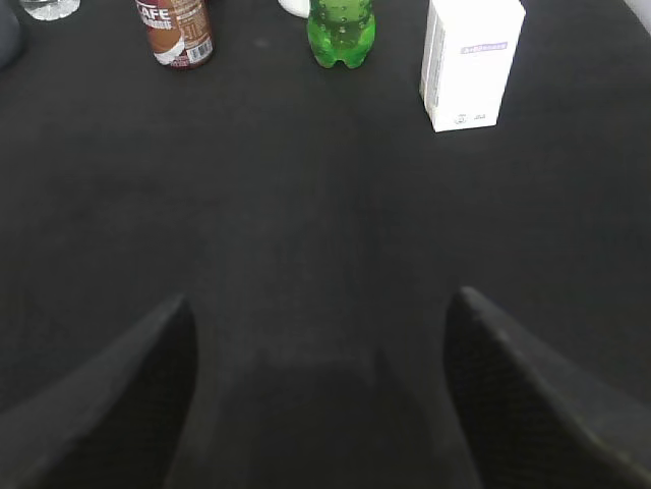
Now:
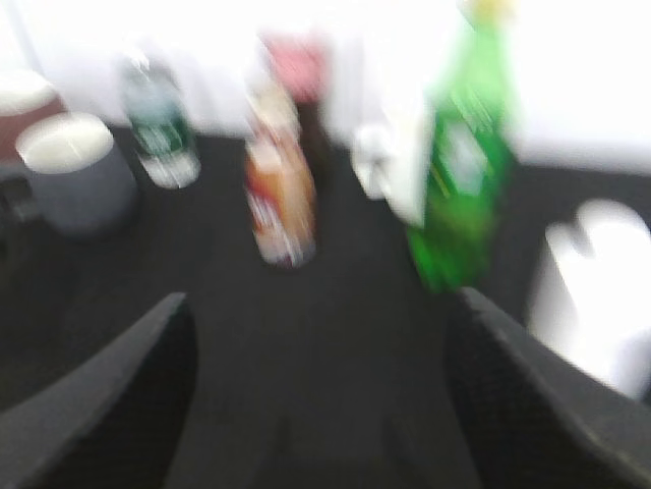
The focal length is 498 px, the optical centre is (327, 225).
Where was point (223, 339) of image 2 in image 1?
[133, 134]
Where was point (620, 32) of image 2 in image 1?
out of view
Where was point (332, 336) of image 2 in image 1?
[237, 114]
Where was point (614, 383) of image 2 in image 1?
[479, 88]
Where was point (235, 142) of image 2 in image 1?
out of view
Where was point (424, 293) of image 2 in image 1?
[319, 67]
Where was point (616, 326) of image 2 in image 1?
[470, 22]
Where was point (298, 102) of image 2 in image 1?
out of view
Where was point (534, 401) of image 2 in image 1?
on the gripper
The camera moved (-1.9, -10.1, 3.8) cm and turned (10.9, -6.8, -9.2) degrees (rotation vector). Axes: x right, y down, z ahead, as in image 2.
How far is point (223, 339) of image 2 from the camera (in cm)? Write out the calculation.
In image 1: (133, 134)
Lens distortion: small
Without the rotation = (133, 134) rotated by (-10.9, 6.8, 9.2) degrees = (210, 208)
Shift in y = 208 - 339 = -131 px
Pixels from centre = 208 - 225 = -17 px
Depth = (focal length * move down - pixels from centre * move ahead) / shift = (498 * (-10.1) - (-17) * 3.8) / (-131) = (-5029.8 - (-64.6)) / (-131) = -4965.2 / (-131) = 37.9 cm
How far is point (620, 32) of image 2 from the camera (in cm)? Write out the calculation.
In image 1: out of view, so can't triangulate
Depth by eye ~ 47.5 cm
